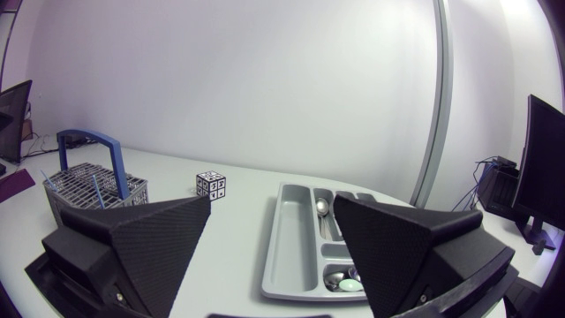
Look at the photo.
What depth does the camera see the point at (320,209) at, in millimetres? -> The camera is separated from the point at (320,209) by 504 mm.
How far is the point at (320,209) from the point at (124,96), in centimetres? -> A straight line from the point at (320,209) to the point at (124,96) would be 99.2 cm long.
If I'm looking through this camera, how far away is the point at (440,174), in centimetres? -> Along the camera's viewing axis, the point at (440,174) is 77.9 cm out.
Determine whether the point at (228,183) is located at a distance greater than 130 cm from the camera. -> No.
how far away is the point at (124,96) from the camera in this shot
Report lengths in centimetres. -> Along the camera's viewing axis, the point at (124,96) is 76.8 cm out.
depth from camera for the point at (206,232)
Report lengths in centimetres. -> In this image, the depth of the point at (206,232) is roughly 38.2 cm.
